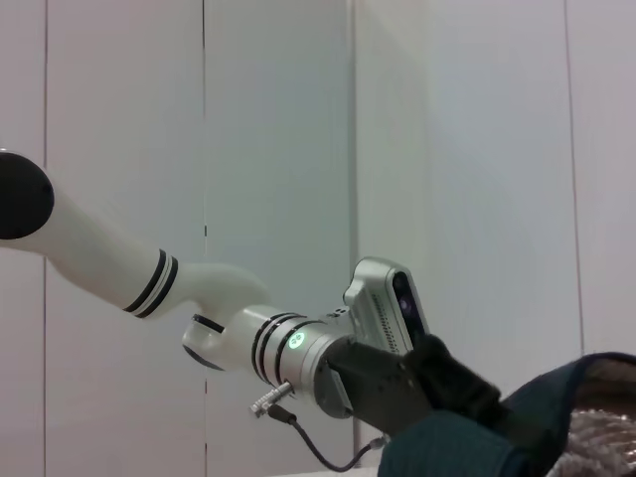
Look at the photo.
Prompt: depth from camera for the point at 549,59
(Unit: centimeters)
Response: I'd estimate 77.6 centimeters.

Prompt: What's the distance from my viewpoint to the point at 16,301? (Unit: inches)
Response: I'd say 55.7 inches.

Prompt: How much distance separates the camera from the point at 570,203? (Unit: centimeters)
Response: Around 73.7 centimeters.

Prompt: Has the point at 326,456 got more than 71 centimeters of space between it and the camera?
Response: yes

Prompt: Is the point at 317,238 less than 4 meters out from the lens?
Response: yes

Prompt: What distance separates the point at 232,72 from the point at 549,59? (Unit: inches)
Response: That's roughly 36.9 inches.

